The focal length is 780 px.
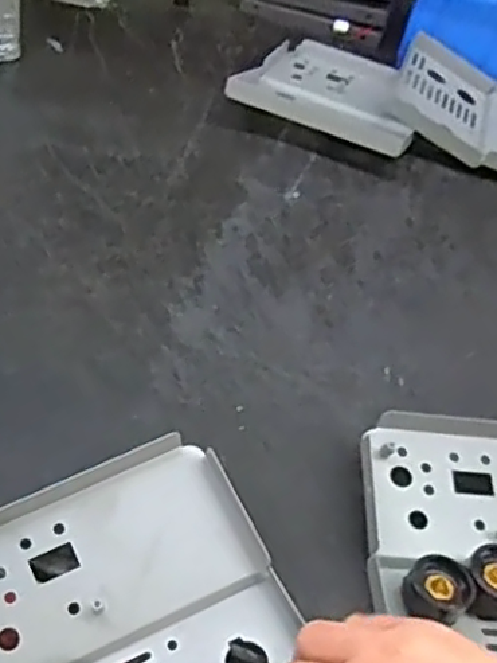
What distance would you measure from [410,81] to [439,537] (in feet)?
1.600

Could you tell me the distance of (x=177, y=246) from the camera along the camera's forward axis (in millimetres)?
578

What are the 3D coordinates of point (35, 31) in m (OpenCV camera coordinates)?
(-0.219, -0.298, 0.810)

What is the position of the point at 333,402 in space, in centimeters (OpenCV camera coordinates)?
(5.0, 4.6, 48.7)

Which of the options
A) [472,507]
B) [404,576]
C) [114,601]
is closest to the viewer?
[114,601]

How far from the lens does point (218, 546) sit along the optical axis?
376 millimetres

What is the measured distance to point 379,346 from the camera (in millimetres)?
534

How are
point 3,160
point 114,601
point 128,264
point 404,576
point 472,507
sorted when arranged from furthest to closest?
1. point 3,160
2. point 128,264
3. point 472,507
4. point 404,576
5. point 114,601

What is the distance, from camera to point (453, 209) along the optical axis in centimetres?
67.0

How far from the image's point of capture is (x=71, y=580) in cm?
35.8

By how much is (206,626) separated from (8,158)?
0.432m

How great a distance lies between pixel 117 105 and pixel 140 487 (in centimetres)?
44.7

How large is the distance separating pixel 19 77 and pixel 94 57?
0.278ft

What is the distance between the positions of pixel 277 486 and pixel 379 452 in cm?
5.8

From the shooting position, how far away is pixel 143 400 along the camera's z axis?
1.494 feet

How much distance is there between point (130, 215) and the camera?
60.8cm

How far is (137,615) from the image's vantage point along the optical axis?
354 mm

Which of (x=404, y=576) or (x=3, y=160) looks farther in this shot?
(x=3, y=160)

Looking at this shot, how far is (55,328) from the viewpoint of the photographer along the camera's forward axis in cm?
49.2

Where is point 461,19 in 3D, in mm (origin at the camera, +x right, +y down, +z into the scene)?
(192, -285, 811)

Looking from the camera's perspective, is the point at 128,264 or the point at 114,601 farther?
the point at 128,264

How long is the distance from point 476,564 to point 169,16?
68.4cm

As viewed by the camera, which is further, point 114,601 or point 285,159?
point 285,159
